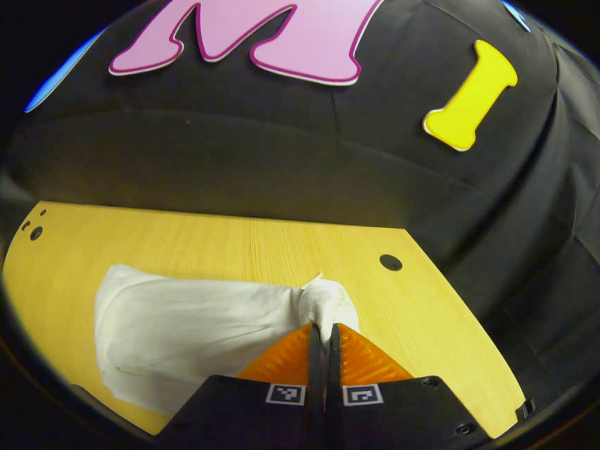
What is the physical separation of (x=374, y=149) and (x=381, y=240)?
253 mm

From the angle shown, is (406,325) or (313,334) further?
(406,325)

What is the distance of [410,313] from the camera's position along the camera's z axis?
327 millimetres

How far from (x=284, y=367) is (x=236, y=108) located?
320mm

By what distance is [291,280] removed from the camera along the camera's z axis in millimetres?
352

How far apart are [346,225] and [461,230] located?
399 millimetres

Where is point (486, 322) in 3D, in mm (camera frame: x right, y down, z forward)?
(612, 377, 479)

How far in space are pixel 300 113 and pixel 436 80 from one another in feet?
0.78

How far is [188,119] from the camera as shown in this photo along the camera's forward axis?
0.26m

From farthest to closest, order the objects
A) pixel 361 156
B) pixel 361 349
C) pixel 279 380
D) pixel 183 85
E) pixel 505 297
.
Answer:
1. pixel 505 297
2. pixel 361 156
3. pixel 183 85
4. pixel 361 349
5. pixel 279 380

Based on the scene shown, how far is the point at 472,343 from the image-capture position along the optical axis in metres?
0.26

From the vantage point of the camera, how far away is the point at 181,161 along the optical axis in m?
0.31

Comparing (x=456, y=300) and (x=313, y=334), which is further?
(x=456, y=300)

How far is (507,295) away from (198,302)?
0.79m

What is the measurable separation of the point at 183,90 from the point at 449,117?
433 millimetres

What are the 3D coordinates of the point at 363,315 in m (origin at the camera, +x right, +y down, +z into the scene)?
(0.097, 0.163, 0.316)

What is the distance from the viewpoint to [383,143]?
334mm

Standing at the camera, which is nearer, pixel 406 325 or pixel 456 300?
pixel 406 325

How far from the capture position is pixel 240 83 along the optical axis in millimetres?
230

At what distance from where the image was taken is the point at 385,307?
335 mm

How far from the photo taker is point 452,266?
605 millimetres

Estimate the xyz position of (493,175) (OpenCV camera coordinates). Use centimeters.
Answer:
(50.2, -15.4, 40.5)

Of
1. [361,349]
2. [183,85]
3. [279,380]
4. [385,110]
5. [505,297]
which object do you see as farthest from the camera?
[505,297]
